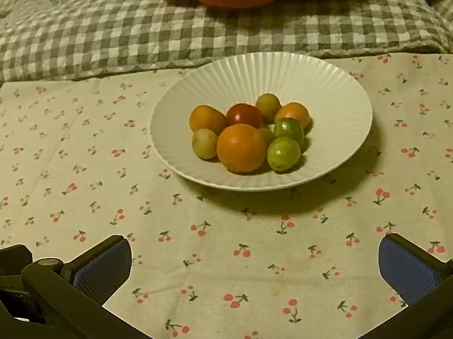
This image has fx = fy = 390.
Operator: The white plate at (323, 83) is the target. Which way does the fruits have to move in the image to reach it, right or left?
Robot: right
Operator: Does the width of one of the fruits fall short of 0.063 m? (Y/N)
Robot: Y
